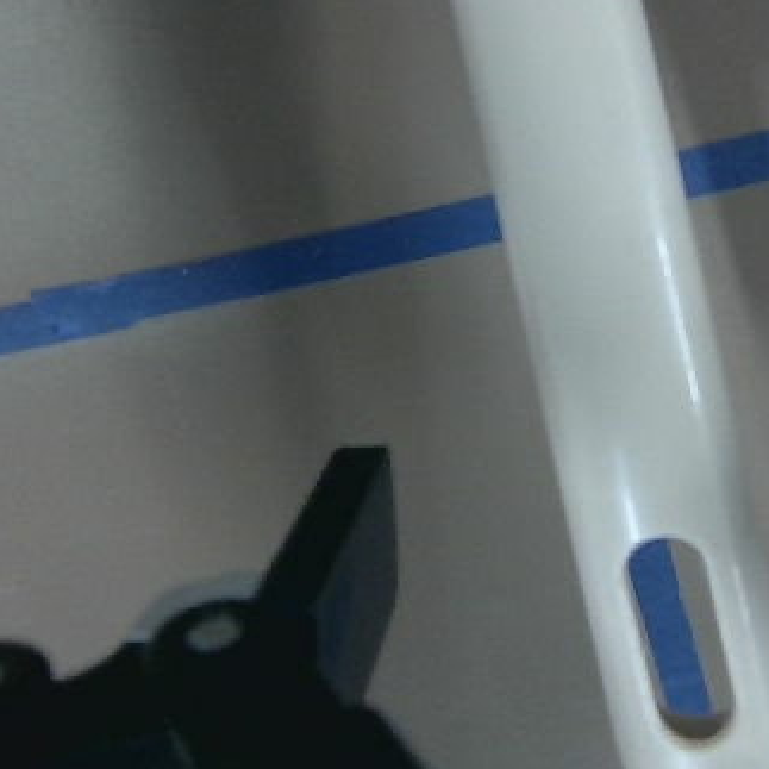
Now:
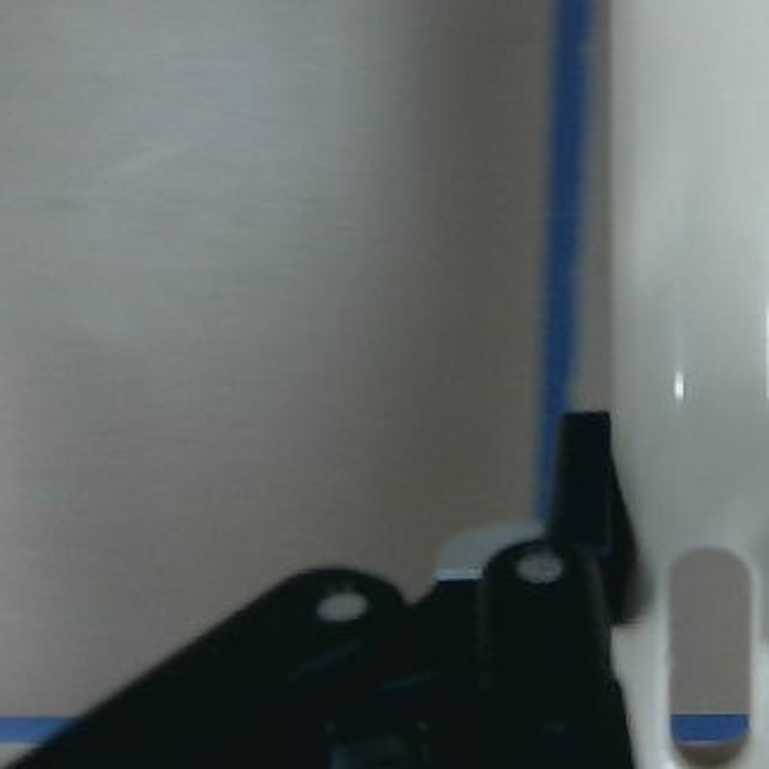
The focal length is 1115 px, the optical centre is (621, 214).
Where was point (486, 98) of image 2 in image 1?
out of view
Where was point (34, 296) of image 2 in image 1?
out of view
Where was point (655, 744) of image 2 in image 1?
moved
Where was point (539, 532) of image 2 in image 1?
on the gripper
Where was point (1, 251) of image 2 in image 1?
out of view
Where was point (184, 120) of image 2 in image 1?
out of view
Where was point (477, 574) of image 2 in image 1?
on the gripper
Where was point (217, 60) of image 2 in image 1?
out of view
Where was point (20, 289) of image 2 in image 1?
out of view
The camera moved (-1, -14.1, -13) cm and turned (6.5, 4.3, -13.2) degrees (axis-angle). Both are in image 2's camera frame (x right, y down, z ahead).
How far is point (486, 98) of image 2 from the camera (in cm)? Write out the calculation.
In image 1: out of view, so can't triangulate
Depth by eye ~ 28.1 cm
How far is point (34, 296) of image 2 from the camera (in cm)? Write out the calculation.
In image 1: out of view, so can't triangulate
Depth by eye ~ 29.4 cm
